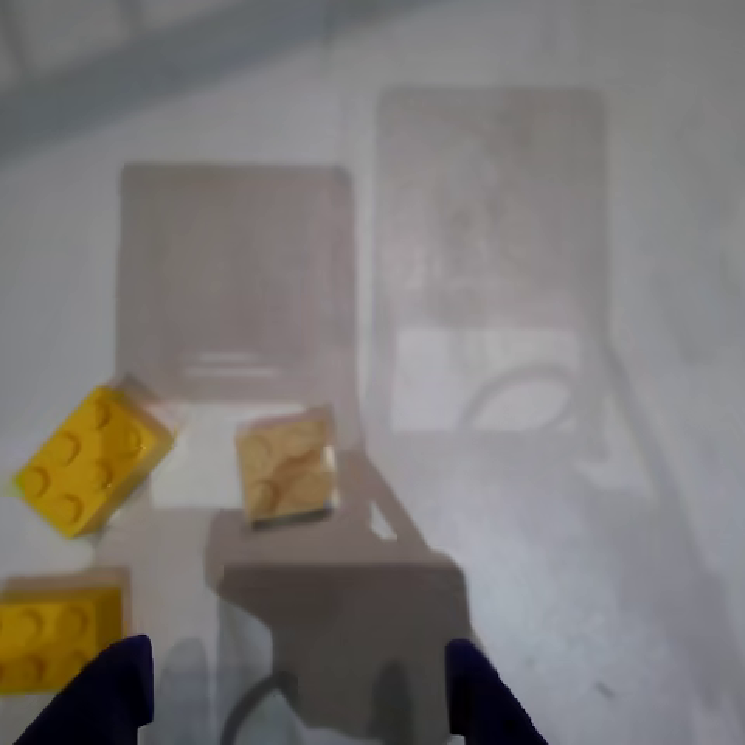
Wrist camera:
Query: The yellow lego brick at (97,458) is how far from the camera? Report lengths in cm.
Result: around 10.5 centimetres
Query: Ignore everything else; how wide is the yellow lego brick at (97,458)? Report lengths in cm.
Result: around 1.8 centimetres
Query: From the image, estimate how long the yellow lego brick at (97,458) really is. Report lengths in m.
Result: around 0.027 metres
